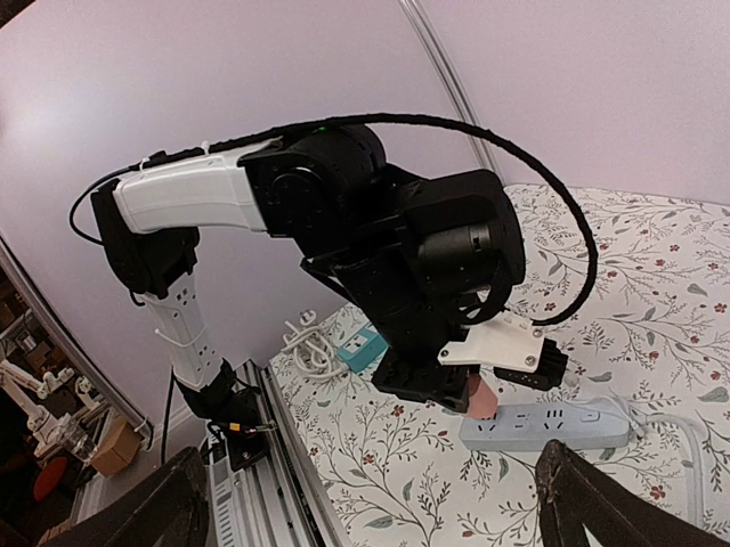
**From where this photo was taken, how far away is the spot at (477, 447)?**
Roughly 36.4 centimetres.

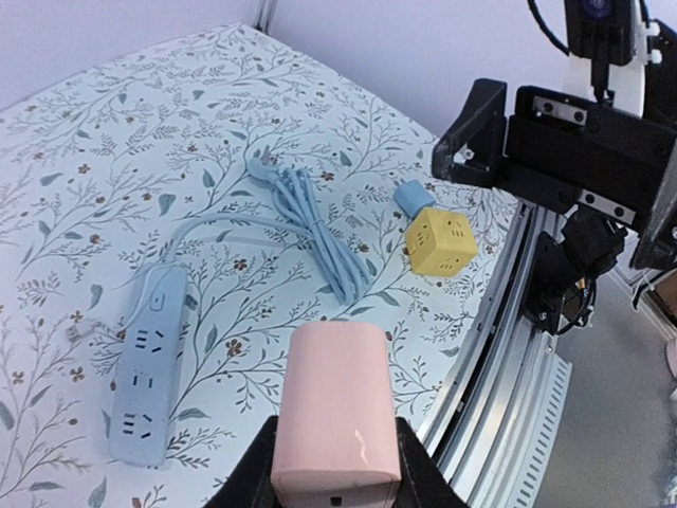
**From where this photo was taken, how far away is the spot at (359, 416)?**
Roughly 6.9 centimetres.

